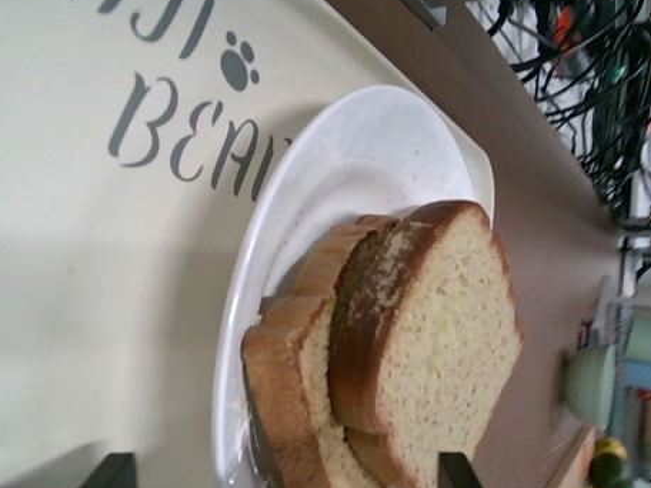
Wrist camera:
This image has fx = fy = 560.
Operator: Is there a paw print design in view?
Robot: Yes, there is a grey paw print near the lettering.
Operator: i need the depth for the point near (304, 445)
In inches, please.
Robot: Roughly 6.9 in
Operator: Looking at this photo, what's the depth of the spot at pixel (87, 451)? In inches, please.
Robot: Roughly 6.0 in
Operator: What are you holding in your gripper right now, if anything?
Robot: I don't appear to be holding anything; the dark tips of my gripper are at the bottom edge of the view with nothing clearly grasped between them.
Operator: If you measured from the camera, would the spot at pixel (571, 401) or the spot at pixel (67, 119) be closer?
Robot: The spot at pixel (67, 119)
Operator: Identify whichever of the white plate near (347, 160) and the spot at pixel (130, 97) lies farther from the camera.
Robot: The white plate near (347, 160)
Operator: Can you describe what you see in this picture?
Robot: Slices of bread or loaf cake sit on a white dish on top of a cream-coloured surface with grey lettering and a paw print, with a brown tabletop and a tangle of dark cables beyond.
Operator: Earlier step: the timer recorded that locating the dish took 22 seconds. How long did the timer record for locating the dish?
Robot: It recorded 22 seconds.
